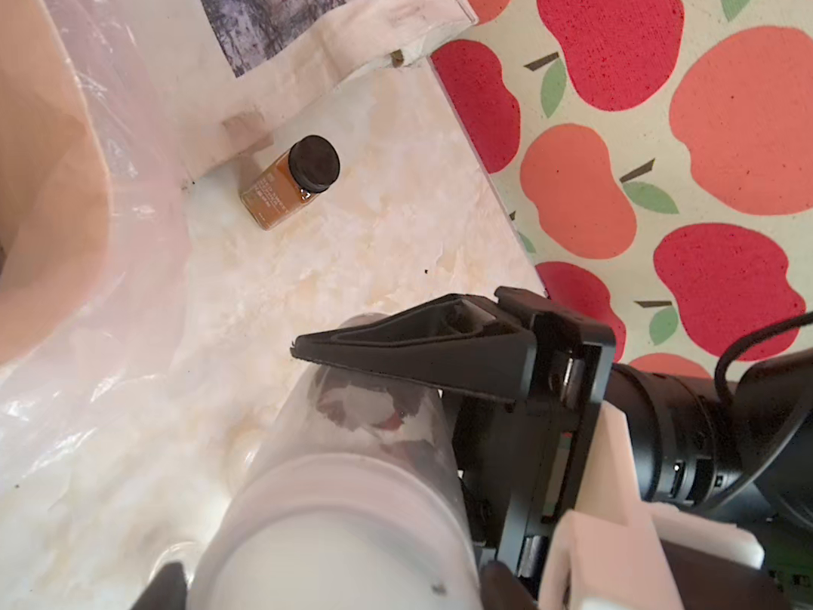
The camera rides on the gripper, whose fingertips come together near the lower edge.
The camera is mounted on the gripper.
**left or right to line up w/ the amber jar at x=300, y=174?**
left

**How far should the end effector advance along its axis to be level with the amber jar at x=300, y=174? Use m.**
0.346 metres

